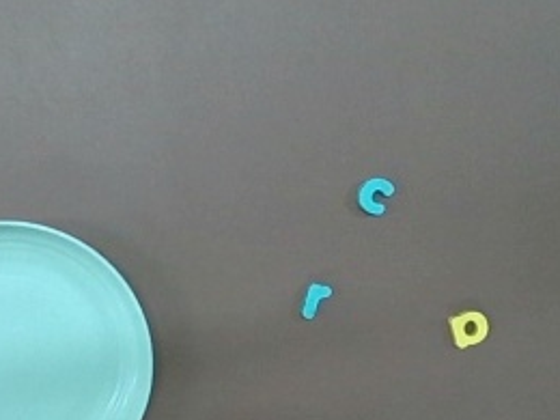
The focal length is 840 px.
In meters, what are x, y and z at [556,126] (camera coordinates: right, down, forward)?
(0.187, -0.055, 0.636)

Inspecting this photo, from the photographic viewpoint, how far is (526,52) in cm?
62.7

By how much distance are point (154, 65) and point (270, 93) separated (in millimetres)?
81

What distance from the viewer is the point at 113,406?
22.18 inches

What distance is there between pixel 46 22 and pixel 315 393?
318 mm

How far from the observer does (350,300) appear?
2.007 ft

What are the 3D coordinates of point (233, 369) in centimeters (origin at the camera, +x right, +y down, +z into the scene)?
(-3.3, 11.4, 59.6)

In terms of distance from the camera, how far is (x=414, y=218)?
618 millimetres

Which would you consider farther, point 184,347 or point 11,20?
point 184,347

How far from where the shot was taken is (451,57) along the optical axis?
0.616 m

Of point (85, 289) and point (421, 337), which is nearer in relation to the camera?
point (85, 289)

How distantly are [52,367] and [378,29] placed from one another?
1.046ft

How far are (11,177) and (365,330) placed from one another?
27.2 centimetres

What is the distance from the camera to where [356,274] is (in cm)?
61.1

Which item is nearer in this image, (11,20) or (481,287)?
(11,20)

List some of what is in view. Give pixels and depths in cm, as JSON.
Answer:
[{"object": "green plate", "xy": [7, 362], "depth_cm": 55.4}]

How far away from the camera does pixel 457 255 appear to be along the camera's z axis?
627mm

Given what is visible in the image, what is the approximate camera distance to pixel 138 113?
0.571 metres
